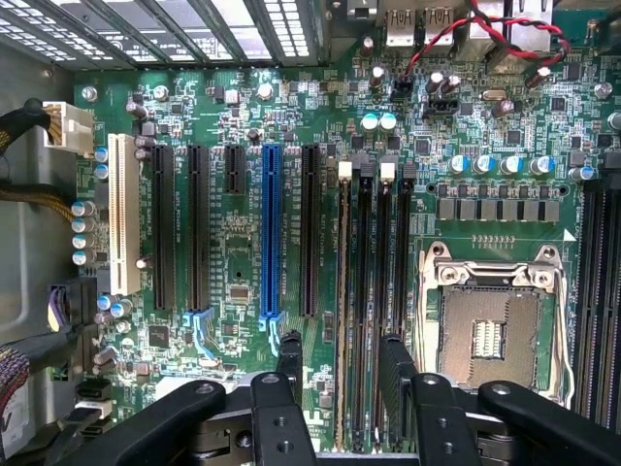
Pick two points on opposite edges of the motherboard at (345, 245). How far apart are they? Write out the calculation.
Physical size ~ 27.1 cm
Edge pixels: (86, 275), (581, 218)
Size in the image = sqrt((581 - 86)**2 + (275 - 218)**2) = 498 px
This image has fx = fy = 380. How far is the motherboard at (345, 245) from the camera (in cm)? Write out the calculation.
Distance = focal length * physical size / size in the image = 380 * 27.1 / 498 = 20.7 cm
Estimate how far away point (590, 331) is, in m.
0.194
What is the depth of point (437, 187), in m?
0.199
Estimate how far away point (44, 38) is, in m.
0.172
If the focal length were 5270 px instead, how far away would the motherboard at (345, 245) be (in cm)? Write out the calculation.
Distance = focal length * physical size / size in the image = 5270 * 27.1 / 498 = 286.8 cm
